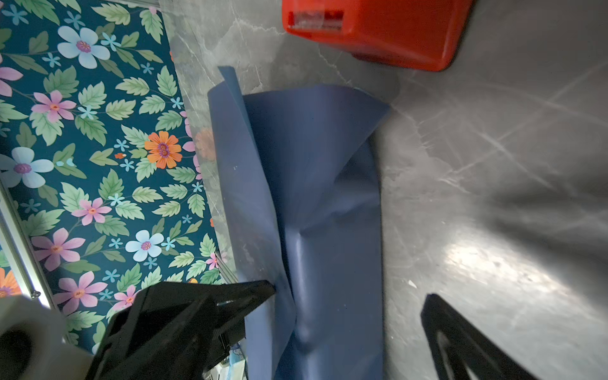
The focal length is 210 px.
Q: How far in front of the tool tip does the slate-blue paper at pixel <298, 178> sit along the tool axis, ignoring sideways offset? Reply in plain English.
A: To be level with the slate-blue paper at pixel <298, 178>, the gripper must still advance 4.0 cm.
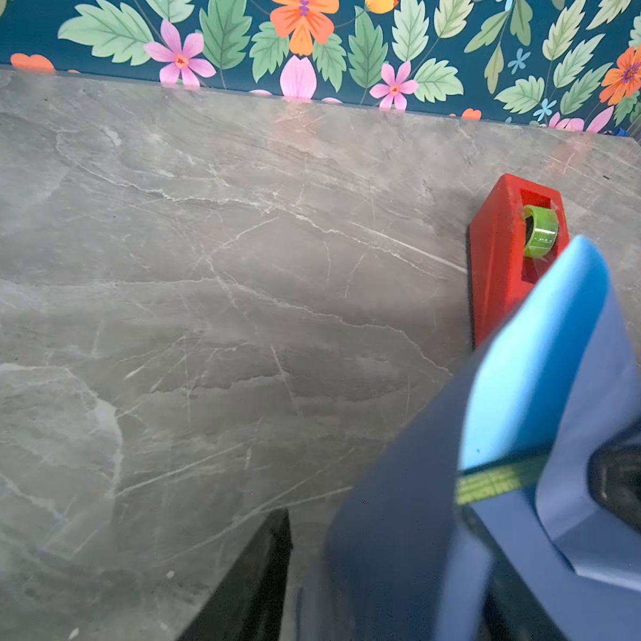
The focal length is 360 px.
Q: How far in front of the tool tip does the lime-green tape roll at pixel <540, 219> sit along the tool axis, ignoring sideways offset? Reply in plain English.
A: To be level with the lime-green tape roll at pixel <540, 219>, the gripper must still advance 22.2 cm.
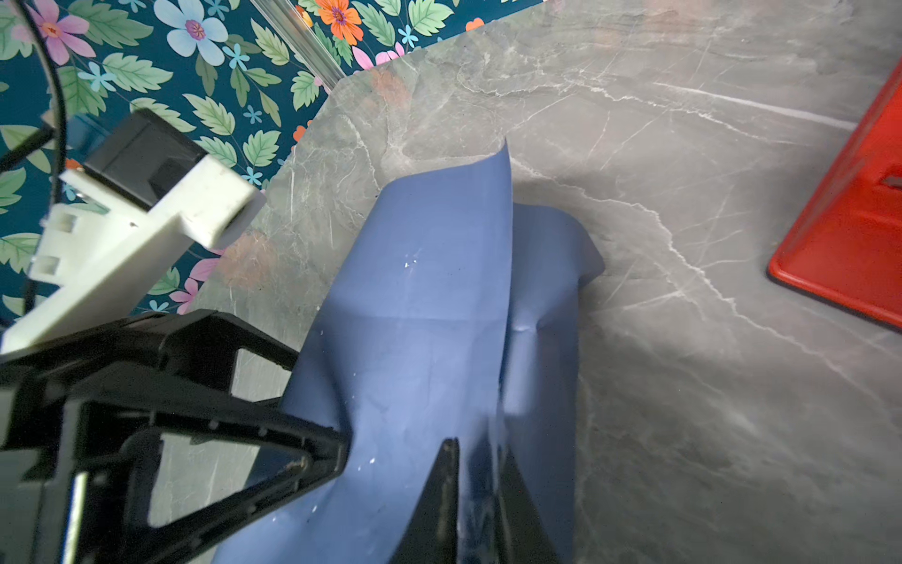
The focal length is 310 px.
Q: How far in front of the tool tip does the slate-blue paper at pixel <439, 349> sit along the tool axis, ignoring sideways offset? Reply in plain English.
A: To be level with the slate-blue paper at pixel <439, 349>, the gripper must still advance 3.7 cm.
